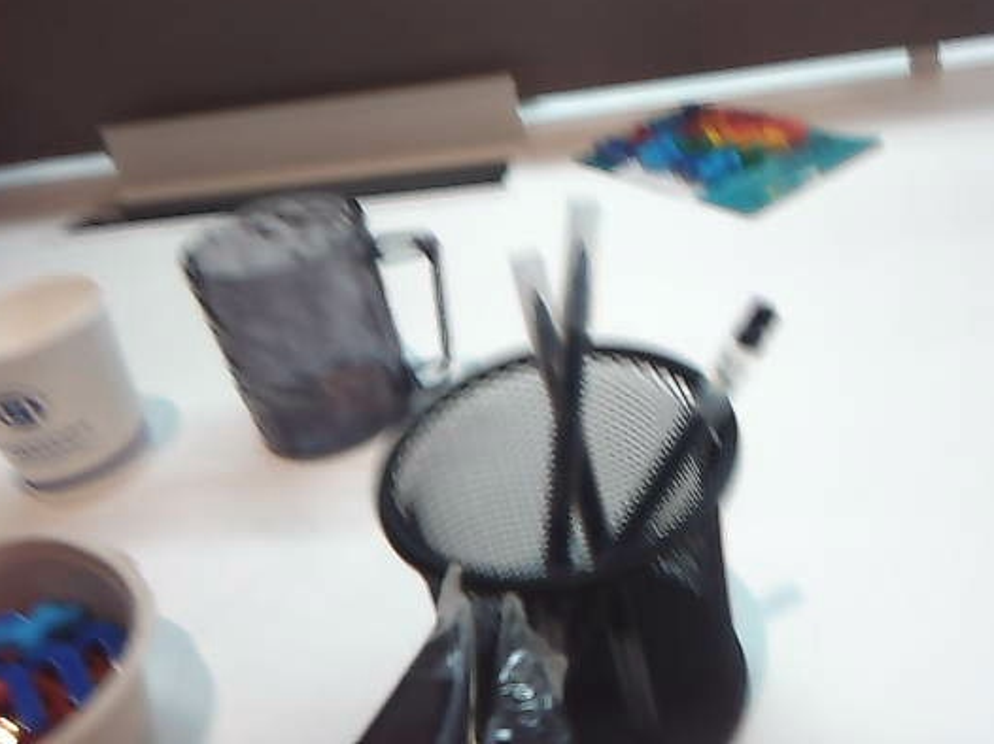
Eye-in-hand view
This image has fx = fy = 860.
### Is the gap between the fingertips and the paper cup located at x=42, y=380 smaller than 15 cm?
No.

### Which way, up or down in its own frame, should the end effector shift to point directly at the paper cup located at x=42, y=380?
Down.

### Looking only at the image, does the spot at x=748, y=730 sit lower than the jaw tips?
Yes.

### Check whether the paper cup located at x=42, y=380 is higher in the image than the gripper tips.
Yes.

